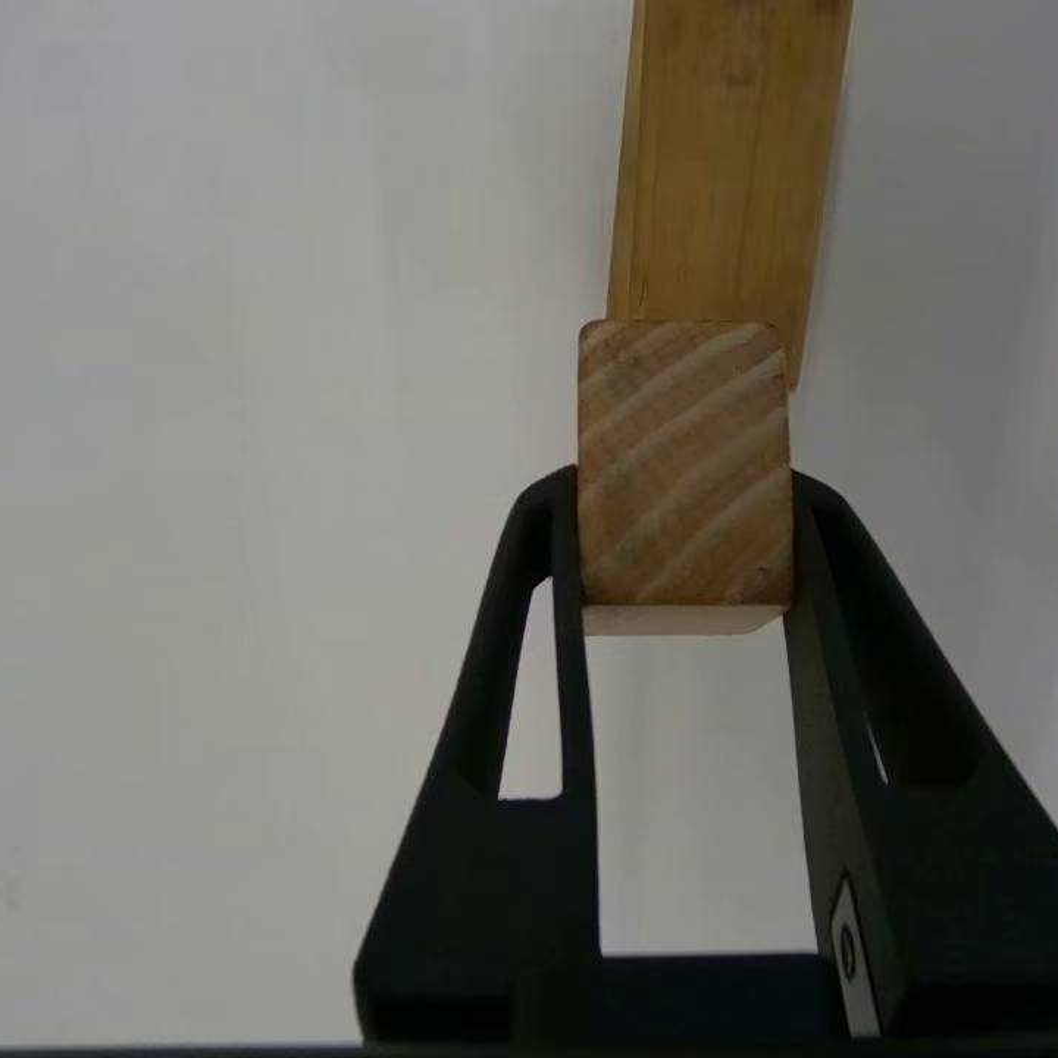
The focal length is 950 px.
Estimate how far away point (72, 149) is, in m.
0.20
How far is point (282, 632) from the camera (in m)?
0.25
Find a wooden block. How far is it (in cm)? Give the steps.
Pixel: (686, 470)
Opposite edges: (576, 478), (789, 478)
Size in the image = 789 - 576 = 213 px
Physical size ~ 2.5 cm
Distance = focal length * physical size / size in the image = 950 * 2.5 / 213 = 11.2 cm
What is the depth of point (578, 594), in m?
0.11
